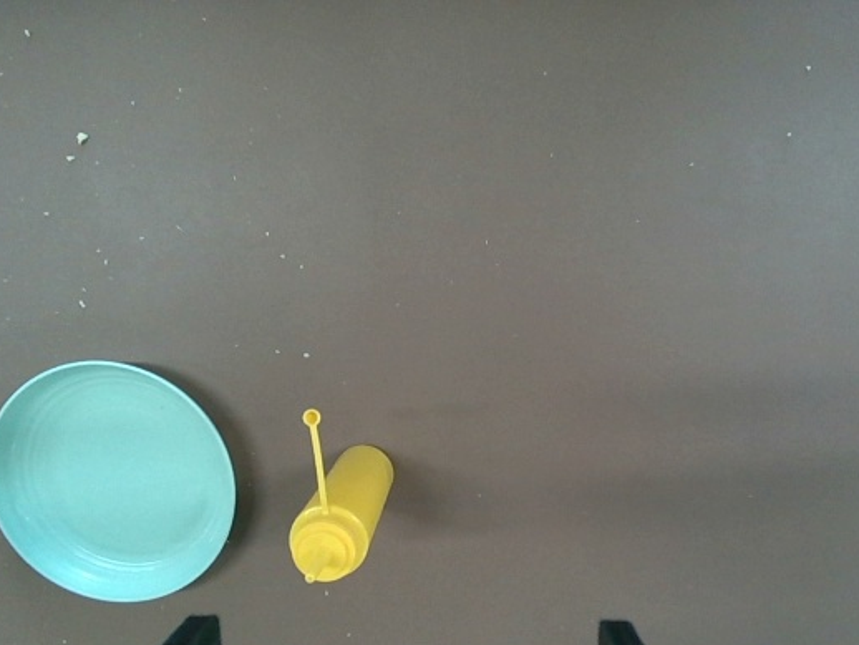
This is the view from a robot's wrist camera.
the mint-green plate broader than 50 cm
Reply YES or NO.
NO
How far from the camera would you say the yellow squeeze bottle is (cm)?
About 37.0 cm
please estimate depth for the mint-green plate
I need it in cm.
About 51.9 cm
